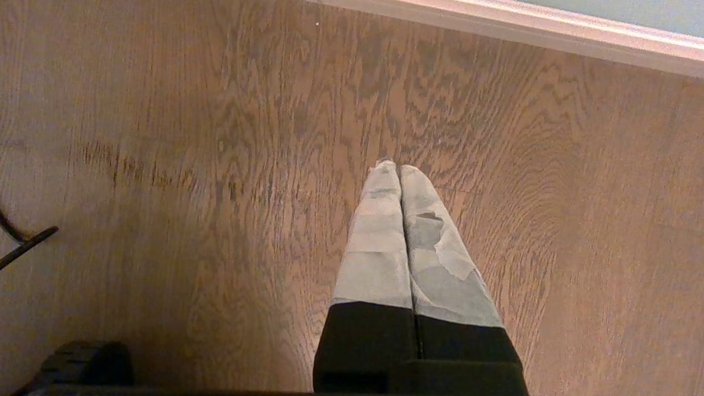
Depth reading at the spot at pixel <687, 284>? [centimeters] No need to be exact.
57

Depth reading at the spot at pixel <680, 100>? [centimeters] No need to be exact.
54

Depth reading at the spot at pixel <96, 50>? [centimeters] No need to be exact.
52

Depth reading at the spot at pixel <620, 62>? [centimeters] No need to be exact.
53

